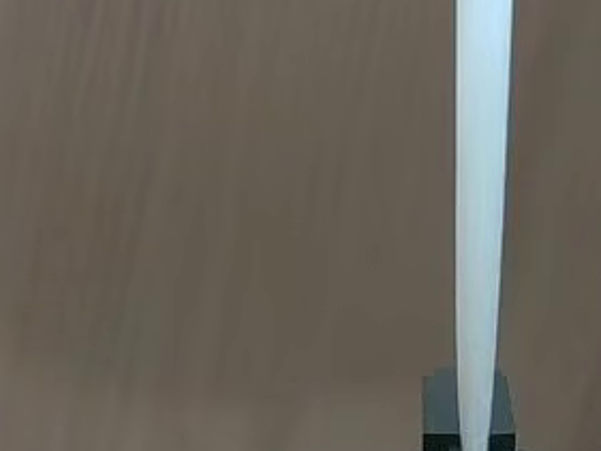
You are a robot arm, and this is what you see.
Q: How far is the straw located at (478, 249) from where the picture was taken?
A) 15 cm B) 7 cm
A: A
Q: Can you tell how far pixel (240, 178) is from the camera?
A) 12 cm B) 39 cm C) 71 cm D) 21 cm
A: B
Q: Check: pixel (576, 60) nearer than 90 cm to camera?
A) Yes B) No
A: A
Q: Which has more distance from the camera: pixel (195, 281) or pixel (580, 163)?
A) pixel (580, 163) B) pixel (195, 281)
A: A
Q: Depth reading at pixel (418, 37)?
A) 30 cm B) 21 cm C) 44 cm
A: C
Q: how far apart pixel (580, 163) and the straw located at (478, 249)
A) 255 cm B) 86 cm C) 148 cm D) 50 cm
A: D
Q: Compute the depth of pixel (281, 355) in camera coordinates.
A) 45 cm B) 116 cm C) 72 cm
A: A
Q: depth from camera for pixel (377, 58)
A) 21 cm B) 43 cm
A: B
